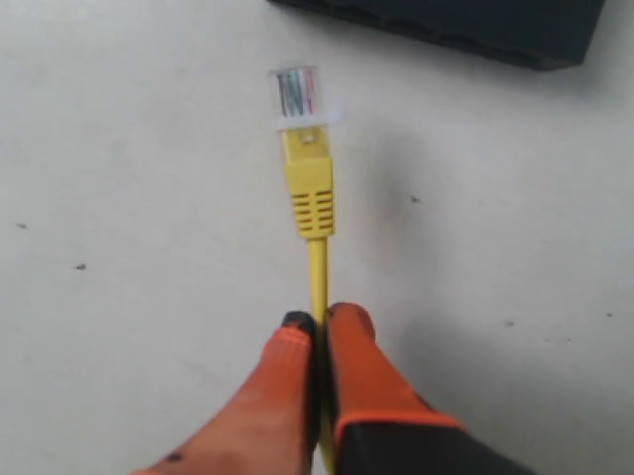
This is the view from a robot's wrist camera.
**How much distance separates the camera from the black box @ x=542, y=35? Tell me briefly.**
11.7 centimeters or so.

